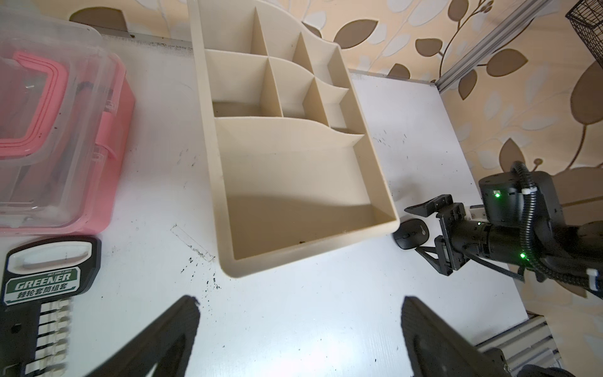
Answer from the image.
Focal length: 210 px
The approach-axis offset between the TCP and the beige organizer @ column 300, row 193 is 10.7 cm.
